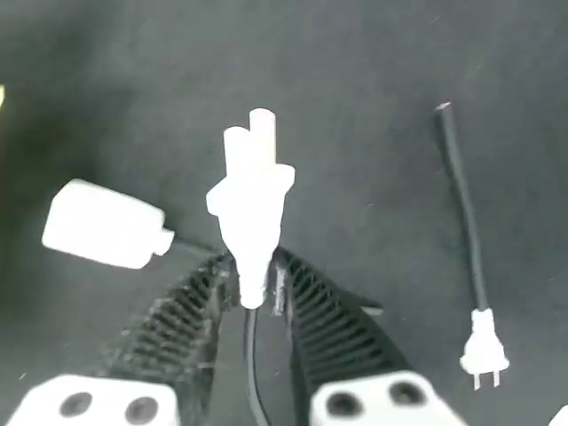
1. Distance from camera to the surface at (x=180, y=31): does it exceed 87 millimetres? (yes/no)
Yes
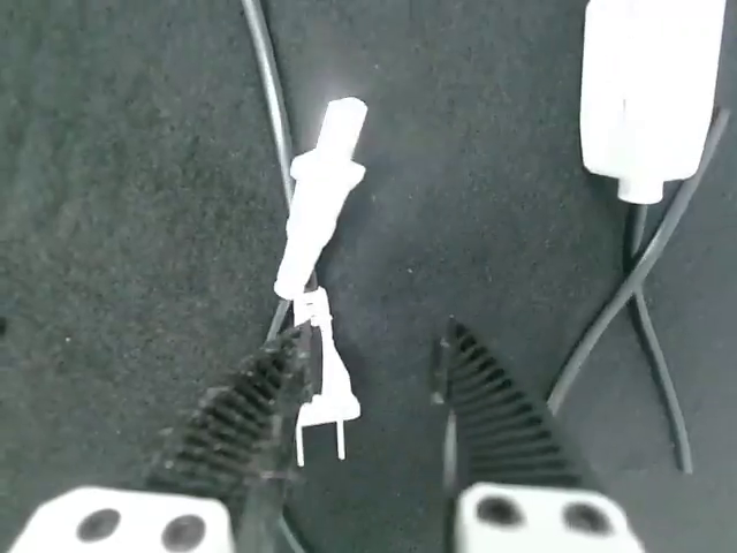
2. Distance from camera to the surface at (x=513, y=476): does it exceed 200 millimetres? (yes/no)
No
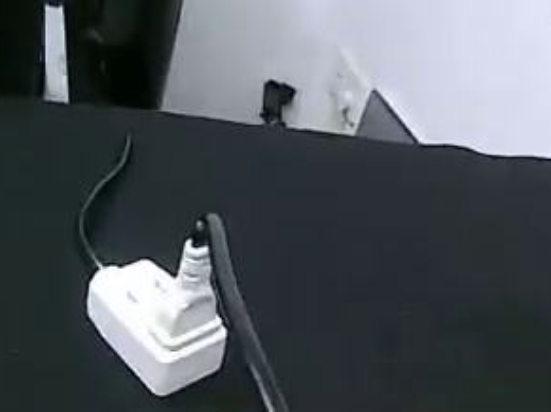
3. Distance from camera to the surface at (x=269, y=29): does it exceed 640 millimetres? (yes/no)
Yes
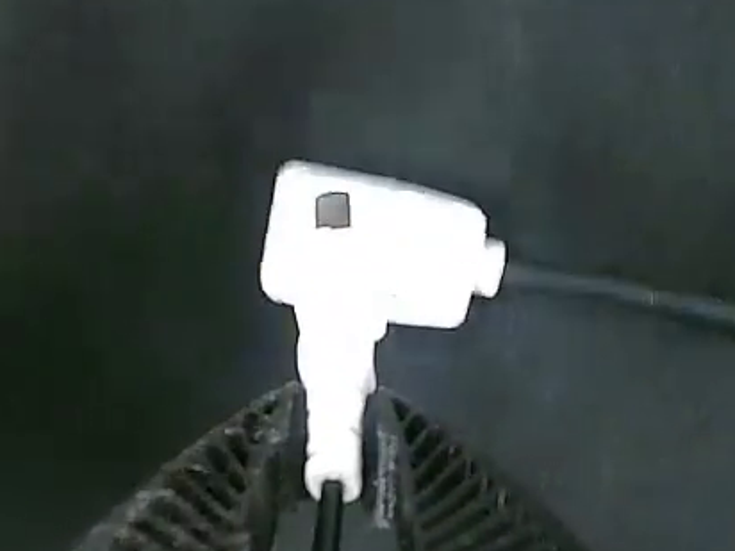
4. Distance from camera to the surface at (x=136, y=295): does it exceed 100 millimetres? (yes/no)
Yes
